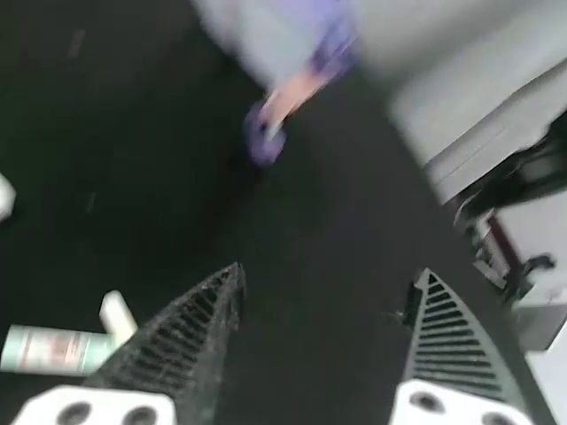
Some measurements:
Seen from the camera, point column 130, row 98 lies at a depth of 30.5cm.
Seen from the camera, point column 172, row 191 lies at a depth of 30.4cm.
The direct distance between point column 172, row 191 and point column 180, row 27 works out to 14.8cm.
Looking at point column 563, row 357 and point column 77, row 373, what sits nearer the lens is point column 77, row 373.
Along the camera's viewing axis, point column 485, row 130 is 54.8cm out.
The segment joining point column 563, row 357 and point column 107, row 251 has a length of 103.1cm.
